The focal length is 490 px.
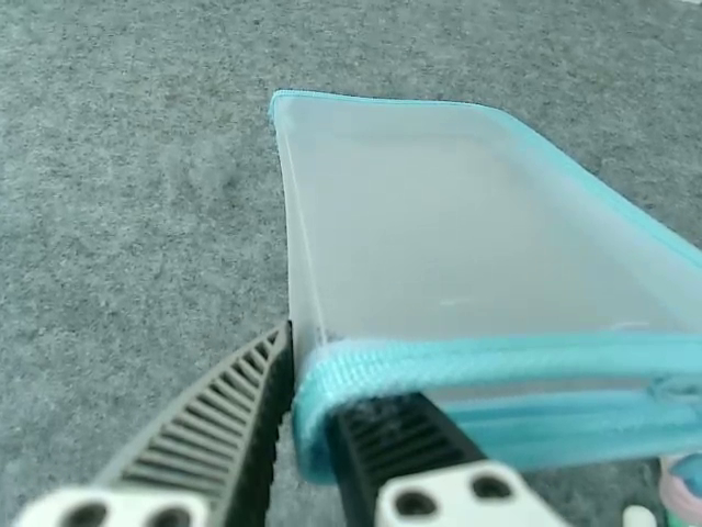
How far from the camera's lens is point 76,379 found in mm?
188

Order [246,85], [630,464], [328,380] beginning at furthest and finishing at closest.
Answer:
[246,85] > [630,464] > [328,380]

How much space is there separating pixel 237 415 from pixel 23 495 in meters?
0.124

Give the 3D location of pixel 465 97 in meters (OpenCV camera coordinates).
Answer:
(0.065, -0.093, 0.277)

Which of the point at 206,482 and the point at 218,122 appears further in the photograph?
the point at 218,122

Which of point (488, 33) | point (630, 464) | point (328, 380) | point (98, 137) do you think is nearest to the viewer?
point (328, 380)

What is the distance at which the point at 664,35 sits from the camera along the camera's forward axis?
1.029 feet

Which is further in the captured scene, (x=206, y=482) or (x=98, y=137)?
(x=98, y=137)

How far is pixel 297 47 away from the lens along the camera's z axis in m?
0.285

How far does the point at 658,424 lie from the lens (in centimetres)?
12.7

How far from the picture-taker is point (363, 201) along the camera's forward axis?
219 millimetres

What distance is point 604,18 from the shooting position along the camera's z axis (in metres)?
0.317

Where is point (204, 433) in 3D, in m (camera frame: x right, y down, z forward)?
(-0.027, 0.031, 0.091)

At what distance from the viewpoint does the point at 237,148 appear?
0.813 ft

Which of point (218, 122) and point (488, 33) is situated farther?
point (488, 33)

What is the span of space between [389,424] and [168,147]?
0.199 meters

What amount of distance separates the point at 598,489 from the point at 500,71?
0.221m

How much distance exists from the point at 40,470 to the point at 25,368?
39 millimetres

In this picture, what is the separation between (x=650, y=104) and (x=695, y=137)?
3.0cm

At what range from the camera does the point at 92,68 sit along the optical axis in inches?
10.42

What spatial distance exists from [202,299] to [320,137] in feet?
0.312

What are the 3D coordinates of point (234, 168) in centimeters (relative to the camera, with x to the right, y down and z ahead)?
(-5.6, -4.7, 24.2)

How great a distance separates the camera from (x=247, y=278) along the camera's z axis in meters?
0.215
